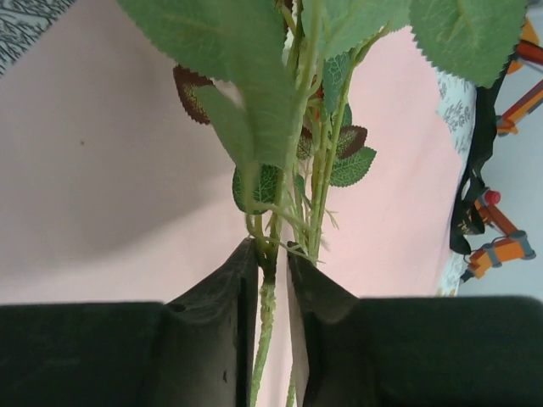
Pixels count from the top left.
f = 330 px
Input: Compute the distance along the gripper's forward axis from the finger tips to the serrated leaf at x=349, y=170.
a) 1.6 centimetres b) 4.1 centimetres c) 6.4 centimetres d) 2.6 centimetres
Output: c
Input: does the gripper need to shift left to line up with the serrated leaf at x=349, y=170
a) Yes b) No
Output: b
